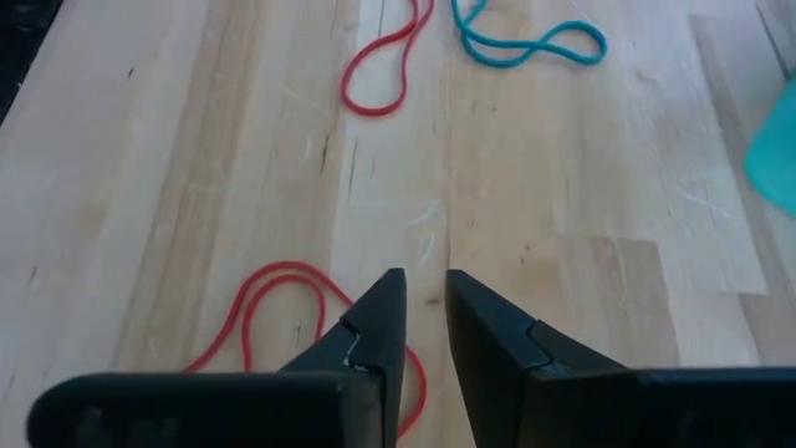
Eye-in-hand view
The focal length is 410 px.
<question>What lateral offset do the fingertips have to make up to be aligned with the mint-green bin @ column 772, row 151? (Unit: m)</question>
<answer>Right: 0.160 m</answer>
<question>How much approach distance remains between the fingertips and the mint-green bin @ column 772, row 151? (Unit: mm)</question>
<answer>86 mm</answer>
